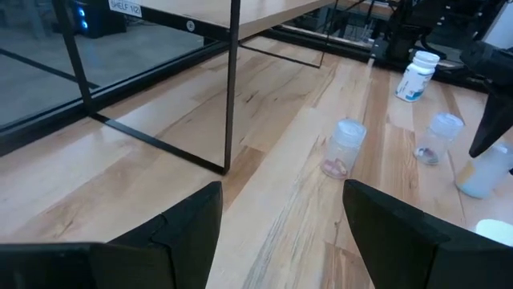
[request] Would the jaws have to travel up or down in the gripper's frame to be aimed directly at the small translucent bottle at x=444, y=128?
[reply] The gripper should go down.
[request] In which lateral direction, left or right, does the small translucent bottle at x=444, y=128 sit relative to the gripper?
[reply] Looks like right.
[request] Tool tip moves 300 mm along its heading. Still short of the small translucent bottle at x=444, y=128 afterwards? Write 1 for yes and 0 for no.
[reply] 0
